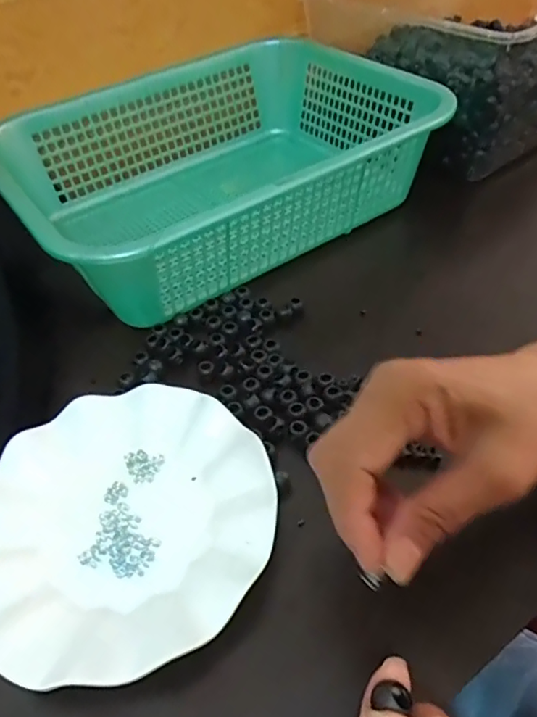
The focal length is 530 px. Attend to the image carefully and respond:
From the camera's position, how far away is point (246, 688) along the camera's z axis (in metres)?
0.270

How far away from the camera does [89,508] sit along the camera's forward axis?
0.331 meters

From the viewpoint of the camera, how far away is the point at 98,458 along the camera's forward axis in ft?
1.157

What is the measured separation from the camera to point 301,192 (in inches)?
17.23

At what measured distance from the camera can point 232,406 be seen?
0.379 meters

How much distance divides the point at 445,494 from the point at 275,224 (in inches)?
11.65

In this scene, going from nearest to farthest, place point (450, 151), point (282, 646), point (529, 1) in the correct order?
point (282, 646)
point (450, 151)
point (529, 1)

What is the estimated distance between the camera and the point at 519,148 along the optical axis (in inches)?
23.37

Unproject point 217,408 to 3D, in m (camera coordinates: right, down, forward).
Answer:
(-0.035, 0.035, 0.361)

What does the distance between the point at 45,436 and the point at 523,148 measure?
573 mm

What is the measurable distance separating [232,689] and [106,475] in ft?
0.501

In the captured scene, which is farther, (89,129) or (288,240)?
(89,129)

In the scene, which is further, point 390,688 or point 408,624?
point 408,624

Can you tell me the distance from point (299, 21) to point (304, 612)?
24.96 inches

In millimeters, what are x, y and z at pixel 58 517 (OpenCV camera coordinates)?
(-132, 100, 327)

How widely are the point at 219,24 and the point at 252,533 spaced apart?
1.806 ft

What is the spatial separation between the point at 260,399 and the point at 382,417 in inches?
6.99

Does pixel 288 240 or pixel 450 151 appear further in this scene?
pixel 450 151

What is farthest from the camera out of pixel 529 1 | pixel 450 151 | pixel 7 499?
pixel 529 1

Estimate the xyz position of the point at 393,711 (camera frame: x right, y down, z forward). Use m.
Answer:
(0.048, 0.135, 0.193)

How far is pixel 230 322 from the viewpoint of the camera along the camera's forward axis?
0.440m

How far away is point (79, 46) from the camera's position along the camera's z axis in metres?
0.540

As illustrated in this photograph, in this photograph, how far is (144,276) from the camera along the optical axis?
0.427 m
